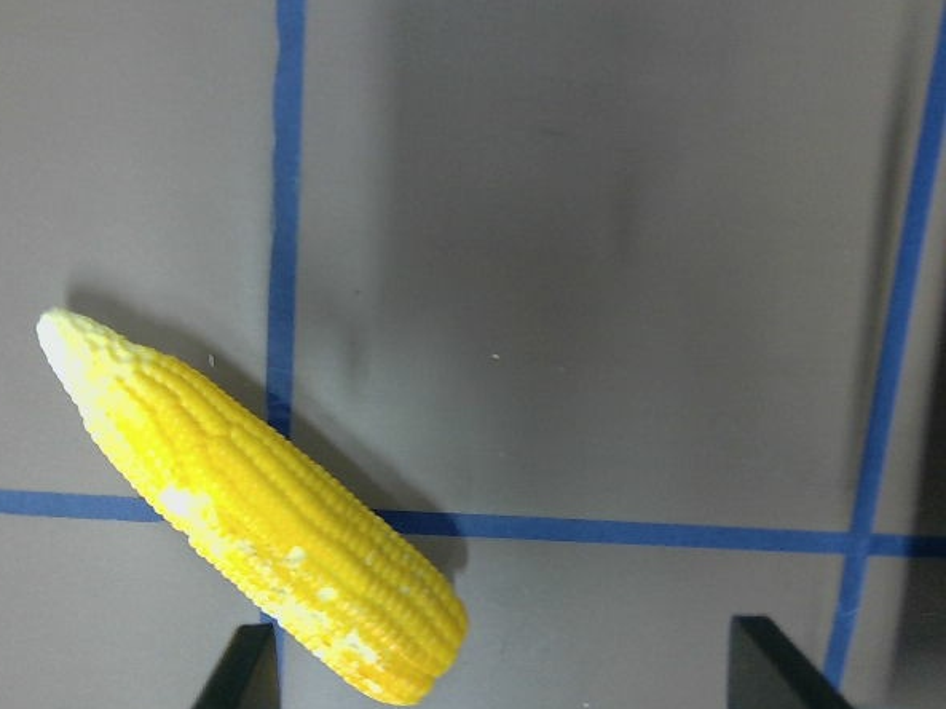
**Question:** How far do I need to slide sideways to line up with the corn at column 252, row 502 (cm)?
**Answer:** left 7.6

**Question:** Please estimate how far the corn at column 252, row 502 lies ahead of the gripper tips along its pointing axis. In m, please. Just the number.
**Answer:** 0.090

